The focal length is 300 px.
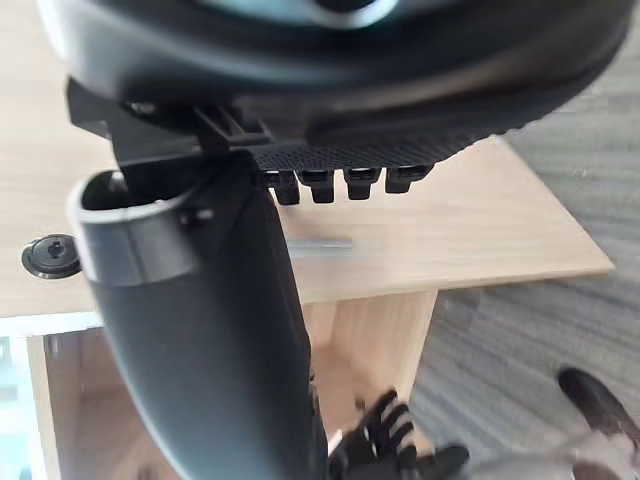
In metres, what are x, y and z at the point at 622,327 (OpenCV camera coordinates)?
(0.542, 0.154, 0.540)

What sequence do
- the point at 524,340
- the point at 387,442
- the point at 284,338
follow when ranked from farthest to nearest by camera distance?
the point at 524,340 > the point at 387,442 > the point at 284,338

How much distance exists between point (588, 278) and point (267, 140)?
74.8 cm

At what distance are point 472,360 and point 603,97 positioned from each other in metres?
0.635

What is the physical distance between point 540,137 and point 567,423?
23.69 inches

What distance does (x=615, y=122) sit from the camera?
21.76 inches

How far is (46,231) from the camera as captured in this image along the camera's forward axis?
152 millimetres

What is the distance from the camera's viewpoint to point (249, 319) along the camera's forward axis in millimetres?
59

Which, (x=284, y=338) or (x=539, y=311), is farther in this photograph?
(x=539, y=311)

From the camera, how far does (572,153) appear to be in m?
0.609

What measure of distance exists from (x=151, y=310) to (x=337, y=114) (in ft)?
0.148

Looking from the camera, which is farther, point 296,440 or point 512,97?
point 296,440

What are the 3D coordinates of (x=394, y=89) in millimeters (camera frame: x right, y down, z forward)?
(11, -23, 46)

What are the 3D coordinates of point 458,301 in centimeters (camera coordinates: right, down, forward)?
(35.7, 15.6, 80.6)

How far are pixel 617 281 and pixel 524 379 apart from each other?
0.282m

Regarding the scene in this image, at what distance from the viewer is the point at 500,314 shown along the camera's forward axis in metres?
0.720

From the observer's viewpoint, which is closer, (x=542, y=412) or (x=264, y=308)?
(x=264, y=308)

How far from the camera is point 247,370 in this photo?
0.196 feet

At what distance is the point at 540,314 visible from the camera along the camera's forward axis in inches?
25.66

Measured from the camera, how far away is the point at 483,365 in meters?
0.751

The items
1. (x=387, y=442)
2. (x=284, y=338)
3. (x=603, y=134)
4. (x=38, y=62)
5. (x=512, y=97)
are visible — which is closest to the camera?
(x=512, y=97)

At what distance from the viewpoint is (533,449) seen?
656 millimetres
